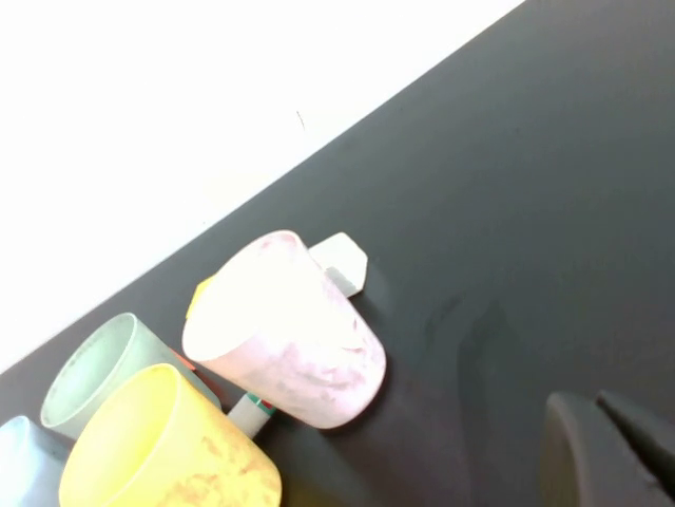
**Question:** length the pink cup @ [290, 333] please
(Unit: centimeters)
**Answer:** about 9.0 centimeters

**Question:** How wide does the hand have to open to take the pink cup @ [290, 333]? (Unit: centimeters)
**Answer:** about 5.9 centimeters

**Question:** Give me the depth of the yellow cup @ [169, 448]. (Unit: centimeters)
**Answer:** about 22.7 centimeters

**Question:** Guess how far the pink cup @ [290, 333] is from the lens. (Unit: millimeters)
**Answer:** about 243 millimeters

